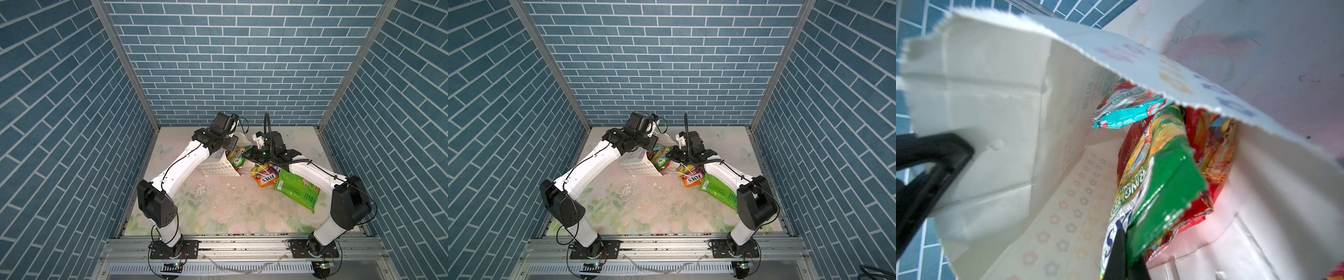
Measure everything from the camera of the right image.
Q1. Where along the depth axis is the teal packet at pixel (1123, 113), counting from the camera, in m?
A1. I'd say 0.166 metres.

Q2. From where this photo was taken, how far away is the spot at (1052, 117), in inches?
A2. 5.1 inches, roughly.

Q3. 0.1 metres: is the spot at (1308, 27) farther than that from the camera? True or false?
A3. true

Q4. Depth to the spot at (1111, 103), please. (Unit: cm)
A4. 17.6 centimetres or so.

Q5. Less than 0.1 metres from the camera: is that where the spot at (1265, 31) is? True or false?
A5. false

